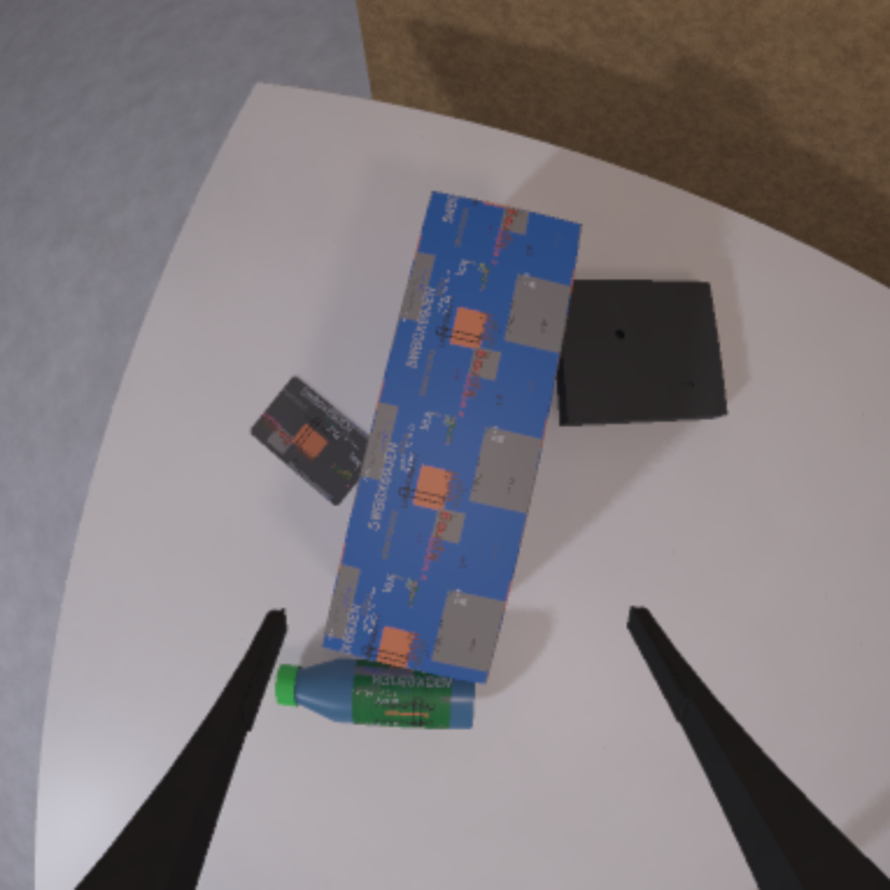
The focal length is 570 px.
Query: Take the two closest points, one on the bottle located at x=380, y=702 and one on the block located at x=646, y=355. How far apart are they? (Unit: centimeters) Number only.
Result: 17.6
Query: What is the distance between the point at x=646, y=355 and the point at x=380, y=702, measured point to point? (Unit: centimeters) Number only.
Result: 29.5
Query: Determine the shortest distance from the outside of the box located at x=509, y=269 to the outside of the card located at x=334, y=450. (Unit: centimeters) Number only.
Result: 0.6
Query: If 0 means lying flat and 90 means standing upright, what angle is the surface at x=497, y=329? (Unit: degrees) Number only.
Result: 0
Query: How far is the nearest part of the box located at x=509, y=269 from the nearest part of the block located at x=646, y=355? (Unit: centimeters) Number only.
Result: 0.5
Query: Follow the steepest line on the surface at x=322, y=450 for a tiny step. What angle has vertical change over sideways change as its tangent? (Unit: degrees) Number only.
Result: 0
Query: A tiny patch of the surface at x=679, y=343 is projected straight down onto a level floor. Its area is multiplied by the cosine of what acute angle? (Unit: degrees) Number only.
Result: 0
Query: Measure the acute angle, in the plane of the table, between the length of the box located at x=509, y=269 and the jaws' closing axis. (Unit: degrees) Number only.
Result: 77
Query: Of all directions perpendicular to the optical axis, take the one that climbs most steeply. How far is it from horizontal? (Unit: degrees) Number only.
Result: 5
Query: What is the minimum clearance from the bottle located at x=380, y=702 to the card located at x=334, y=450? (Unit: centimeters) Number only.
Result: 10.7
